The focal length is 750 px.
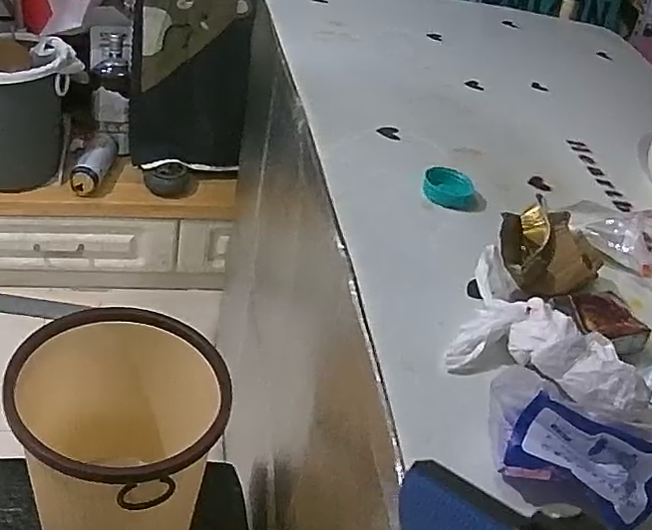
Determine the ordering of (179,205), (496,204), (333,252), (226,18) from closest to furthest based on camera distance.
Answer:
(333,252) → (496,204) → (226,18) → (179,205)

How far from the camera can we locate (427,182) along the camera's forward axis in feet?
2.239

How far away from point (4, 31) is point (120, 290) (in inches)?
24.81

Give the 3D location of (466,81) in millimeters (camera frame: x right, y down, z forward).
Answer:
(187, -234, 931)

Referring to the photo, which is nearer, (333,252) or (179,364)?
(333,252)

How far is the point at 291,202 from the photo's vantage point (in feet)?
2.688

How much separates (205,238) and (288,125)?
69.8 centimetres

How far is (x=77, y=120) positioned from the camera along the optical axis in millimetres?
1478

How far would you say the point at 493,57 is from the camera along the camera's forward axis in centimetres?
102.2

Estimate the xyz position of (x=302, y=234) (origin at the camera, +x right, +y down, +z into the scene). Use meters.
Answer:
(-0.023, -0.030, 0.749)

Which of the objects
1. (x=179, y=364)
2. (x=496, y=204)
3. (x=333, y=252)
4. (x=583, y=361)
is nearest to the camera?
(x=583, y=361)

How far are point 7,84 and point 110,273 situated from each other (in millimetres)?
469

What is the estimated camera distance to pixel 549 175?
77.5 cm

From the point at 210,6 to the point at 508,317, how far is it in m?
0.968

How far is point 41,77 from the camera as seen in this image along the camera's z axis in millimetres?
1252

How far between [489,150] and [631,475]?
0.448m

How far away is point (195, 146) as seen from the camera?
1.451 metres

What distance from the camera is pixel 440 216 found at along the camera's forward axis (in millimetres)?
667

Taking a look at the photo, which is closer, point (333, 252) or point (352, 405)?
point (352, 405)

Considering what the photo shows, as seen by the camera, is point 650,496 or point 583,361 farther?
point 583,361

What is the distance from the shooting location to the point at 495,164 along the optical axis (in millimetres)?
769

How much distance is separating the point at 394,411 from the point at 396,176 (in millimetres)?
292

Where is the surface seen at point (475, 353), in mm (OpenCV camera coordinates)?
(107, 61, 519)
